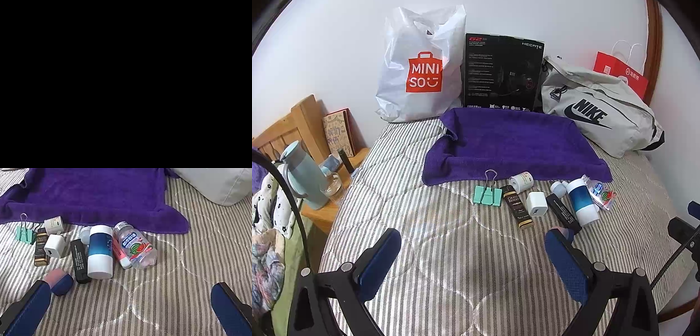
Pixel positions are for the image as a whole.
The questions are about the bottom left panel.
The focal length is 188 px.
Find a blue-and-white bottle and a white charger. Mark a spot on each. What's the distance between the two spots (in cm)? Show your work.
Blue-and-white bottle: pixel (100, 251), depth ~ 25.7 cm
White charger: pixel (55, 246), depth ~ 27.6 cm
Offset in the image plane ~ 7.6 cm
Depth offset = 27.6 - 25.7 = 1.9 cm
Total distance = sqrt(offset in the image plane**2 + depth offset**2) = sqrt(7.6**2 + 1.9**2) = 7.8 cm
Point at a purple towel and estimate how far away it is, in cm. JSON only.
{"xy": [90, 189], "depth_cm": 40.6}
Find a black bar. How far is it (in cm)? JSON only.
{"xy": [79, 260], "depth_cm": 27.6}
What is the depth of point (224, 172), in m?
0.325
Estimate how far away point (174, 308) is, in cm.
23.6
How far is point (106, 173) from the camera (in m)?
0.451
